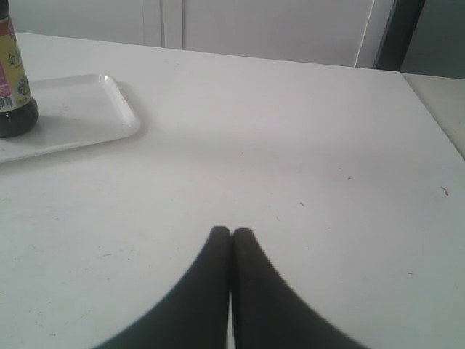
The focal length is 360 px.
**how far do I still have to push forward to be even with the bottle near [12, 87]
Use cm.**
29.6 cm

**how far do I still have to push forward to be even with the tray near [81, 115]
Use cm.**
36.5 cm

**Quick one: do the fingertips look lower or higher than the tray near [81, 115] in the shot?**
lower

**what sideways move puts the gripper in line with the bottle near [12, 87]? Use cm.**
23.3 cm left

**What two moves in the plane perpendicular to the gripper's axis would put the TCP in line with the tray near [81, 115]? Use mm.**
193 mm left; 40 mm down

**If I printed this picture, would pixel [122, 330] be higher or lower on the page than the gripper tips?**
lower

